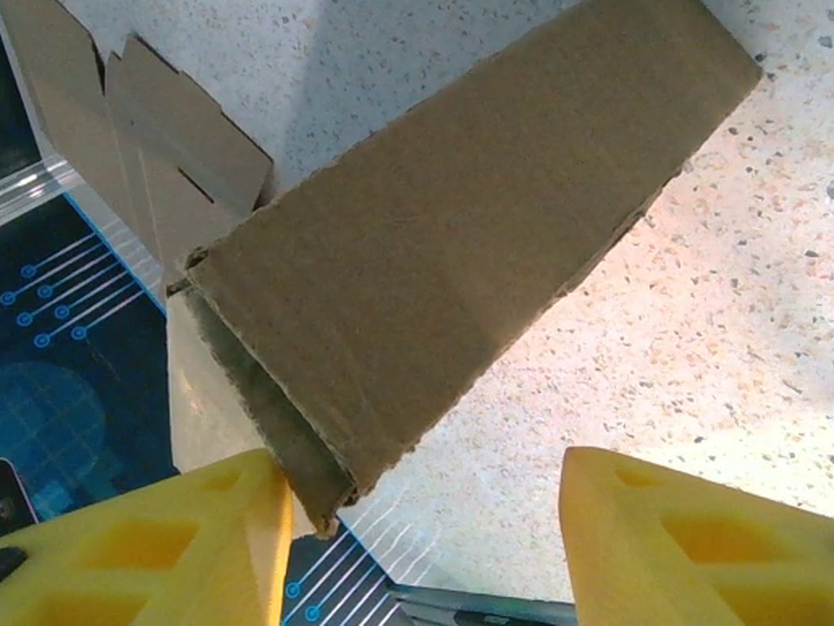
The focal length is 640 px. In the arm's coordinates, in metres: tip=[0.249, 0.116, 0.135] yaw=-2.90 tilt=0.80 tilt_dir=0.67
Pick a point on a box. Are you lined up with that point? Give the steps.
Box: pixel (464, 238)
Where the gripper would land if it went straight down: (764, 123)
Offset right in the picture ~ -0.017 m
Offset up in the picture ~ 0.020 m (measured parallel to the ground, though from here the point appears below the landing spot)
Picture right, in the arm's axes = (cos(yaw), sin(yaw)) = (cos(-2.90), sin(-2.90)) = (-0.971, -0.239)
Picture up, in the arm's axes = (-sin(yaw), cos(yaw)) = (0.239, -0.971)
Move = offset right * picture right + offset up * picture up = -0.017 * (-0.971, -0.239) + 0.020 * (0.239, -0.971) = (0.021, -0.015) m
Goal = tip + move = (0.249, 0.116) + (0.021, -0.015) = (0.270, 0.101) m
Distance to move = sqrt(0.021**2 + (-0.015)**2) = 0.026 m
Lined up (within 0.02 m)? 0.026 >= 0.02, so no
